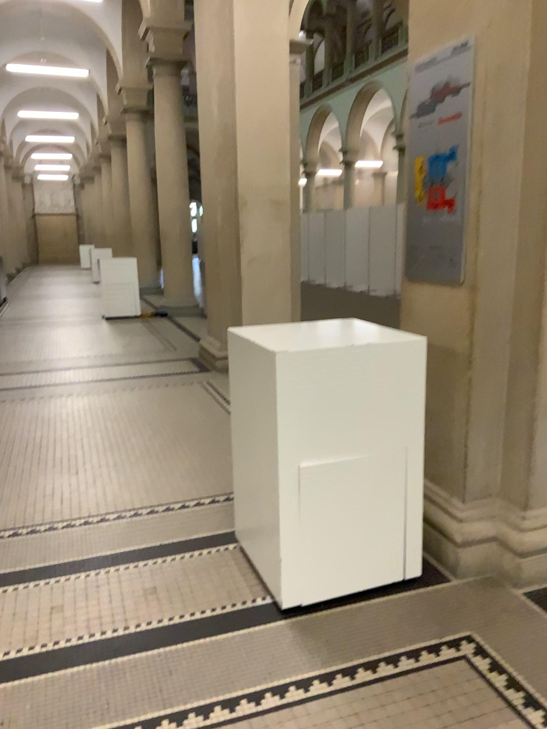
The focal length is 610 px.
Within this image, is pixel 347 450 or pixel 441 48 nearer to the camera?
pixel 347 450

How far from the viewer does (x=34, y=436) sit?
4.23 m

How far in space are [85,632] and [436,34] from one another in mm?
2650

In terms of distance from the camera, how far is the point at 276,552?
2.24m

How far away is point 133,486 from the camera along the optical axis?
134 inches

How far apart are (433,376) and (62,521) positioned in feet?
6.29

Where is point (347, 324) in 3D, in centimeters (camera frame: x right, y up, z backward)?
(27, 14, -227)

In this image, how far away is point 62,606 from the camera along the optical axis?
2.32 m

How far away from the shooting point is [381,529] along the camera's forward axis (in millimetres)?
2350

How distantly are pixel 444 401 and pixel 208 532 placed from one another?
125 cm

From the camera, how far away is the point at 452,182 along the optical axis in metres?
2.39

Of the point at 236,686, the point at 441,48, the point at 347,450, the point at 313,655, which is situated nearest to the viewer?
the point at 236,686

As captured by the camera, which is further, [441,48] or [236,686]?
[441,48]

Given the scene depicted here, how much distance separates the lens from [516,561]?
7.89 ft

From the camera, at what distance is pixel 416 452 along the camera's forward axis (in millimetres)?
2314

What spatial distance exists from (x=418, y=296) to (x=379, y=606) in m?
1.30

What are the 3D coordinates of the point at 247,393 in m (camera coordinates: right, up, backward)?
(-0.10, -0.12, -2.33)

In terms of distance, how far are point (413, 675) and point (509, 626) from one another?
1.48 feet

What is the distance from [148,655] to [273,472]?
2.42ft

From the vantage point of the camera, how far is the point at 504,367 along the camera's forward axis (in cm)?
243

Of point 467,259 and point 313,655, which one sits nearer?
point 313,655

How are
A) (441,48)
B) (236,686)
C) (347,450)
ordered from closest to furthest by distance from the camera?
1. (236,686)
2. (347,450)
3. (441,48)

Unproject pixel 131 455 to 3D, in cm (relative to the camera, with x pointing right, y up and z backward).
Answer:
(-91, -59, -386)
